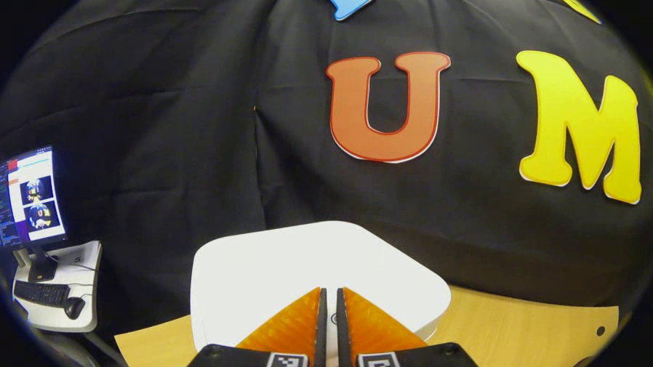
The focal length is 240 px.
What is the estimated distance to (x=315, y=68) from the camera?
0.606 meters

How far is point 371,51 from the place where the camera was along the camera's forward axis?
1.610 feet

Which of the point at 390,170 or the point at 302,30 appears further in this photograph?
the point at 302,30

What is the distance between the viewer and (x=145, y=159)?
0.576 metres

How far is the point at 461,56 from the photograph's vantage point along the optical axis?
0.356 meters

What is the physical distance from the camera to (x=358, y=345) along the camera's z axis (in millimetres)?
74

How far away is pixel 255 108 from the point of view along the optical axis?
28.65 inches

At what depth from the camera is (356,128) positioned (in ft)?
1.793

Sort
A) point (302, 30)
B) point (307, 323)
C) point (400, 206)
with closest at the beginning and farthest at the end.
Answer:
point (307, 323) < point (400, 206) < point (302, 30)

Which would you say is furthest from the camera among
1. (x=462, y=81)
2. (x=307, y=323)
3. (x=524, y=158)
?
(x=462, y=81)

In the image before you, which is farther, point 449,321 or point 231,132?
point 231,132

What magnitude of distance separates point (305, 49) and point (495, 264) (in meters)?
0.836

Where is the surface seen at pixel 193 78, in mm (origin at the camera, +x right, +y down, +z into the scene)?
(-435, -397, 594)

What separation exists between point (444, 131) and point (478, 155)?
0.087 m

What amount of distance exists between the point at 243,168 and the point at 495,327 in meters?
0.884

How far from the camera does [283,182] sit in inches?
29.16

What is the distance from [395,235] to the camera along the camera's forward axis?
52.7cm

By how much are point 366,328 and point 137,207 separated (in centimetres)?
81.4

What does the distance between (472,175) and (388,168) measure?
0.189 metres

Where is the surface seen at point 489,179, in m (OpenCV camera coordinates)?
(0.312, -0.014, 0.368)

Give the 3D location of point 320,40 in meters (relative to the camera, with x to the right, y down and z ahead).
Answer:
(-0.024, -0.496, 0.582)

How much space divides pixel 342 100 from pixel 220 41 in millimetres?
517
